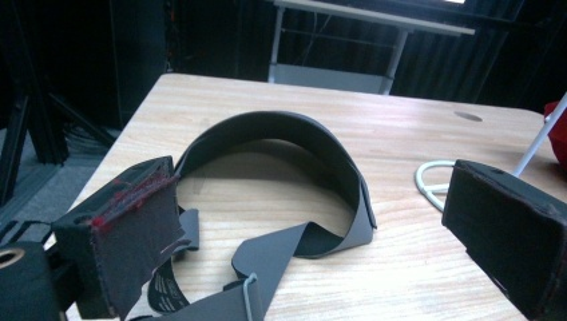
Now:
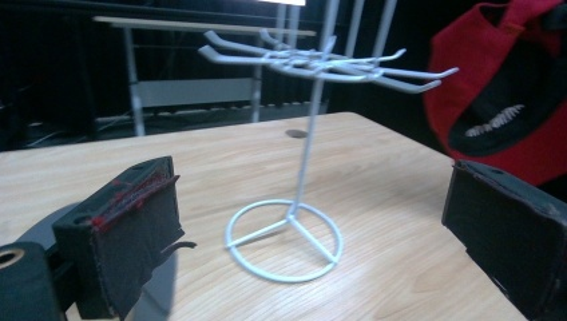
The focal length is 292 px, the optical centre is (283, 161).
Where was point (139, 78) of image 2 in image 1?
[278, 60]
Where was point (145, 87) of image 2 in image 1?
[280, 69]
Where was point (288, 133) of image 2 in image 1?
[457, 113]
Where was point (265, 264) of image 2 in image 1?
hidden
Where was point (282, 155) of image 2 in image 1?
[457, 131]
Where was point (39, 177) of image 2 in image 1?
[226, 96]
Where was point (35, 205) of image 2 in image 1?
[227, 114]
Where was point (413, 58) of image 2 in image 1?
out of view
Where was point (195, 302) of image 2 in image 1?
[397, 232]
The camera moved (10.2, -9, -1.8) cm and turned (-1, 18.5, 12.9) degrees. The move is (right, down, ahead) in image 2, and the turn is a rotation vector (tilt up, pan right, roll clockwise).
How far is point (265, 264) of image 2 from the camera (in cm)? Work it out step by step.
Same point in image 1: hidden, so can't triangulate
Depth ~ 31.0 cm
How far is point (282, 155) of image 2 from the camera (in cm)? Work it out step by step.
Same point in image 1: (457, 131)
Lens distortion: small
With the camera's turn undone = (457, 131) rotated by (1, -18.5, -12.9) degrees = (338, 106)
Parallax in x = 338 - 282 = 56 px
Pixels from centre = 338 - 283 = 55 px
Depth = (focal length * move right - pixels from centre * move ahead) / parallax = (292 * 10.2 - 55 * (-1.8)) / 56 = (2978.4 - (-99)) / 56 = 3077.4 / 56 = 55.0 cm
